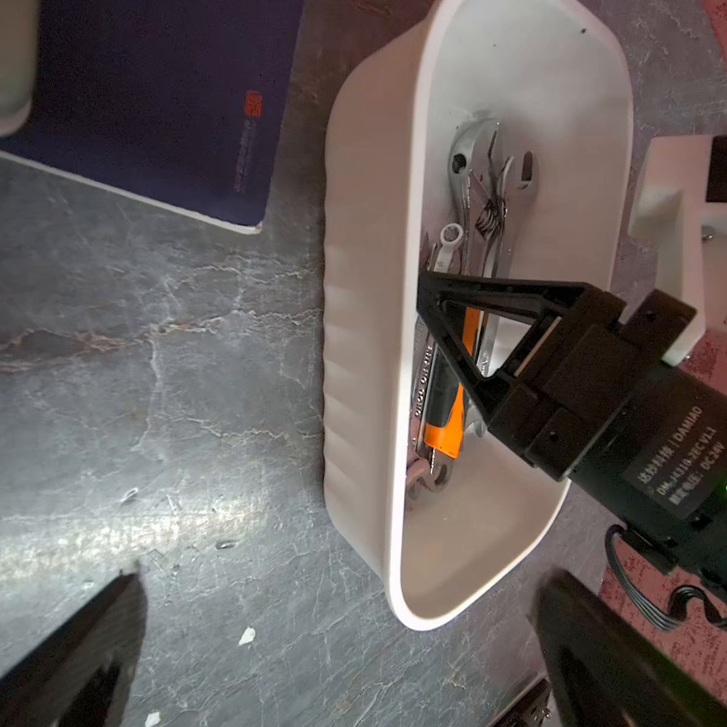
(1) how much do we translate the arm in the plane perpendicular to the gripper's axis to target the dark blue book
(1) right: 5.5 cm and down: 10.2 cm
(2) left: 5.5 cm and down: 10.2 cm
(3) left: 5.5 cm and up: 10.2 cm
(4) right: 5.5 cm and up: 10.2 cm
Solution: (3)
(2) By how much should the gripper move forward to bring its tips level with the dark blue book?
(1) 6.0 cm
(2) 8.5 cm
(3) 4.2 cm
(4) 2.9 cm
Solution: (2)
